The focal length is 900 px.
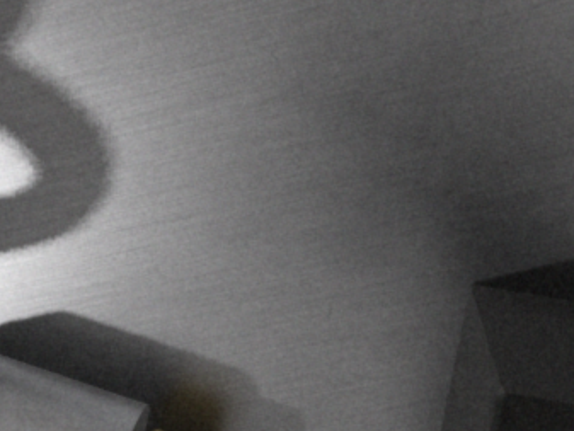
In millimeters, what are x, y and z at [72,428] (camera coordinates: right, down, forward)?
(-34, 33, 142)

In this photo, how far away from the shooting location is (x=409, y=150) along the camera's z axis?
146 mm

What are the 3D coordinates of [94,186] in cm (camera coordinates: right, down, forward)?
(-3.3, -0.5, 15.3)

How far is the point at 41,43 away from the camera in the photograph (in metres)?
0.149

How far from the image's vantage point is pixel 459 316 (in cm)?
15.2

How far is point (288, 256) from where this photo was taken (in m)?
0.152

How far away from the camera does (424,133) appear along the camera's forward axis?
0.145 m

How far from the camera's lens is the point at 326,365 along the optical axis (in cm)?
15.6

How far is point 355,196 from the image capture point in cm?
14.9

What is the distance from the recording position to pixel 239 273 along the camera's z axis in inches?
6.07

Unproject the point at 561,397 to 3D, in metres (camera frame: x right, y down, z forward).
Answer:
(0.033, 0.022, 0.109)

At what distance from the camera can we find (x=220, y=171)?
150 millimetres
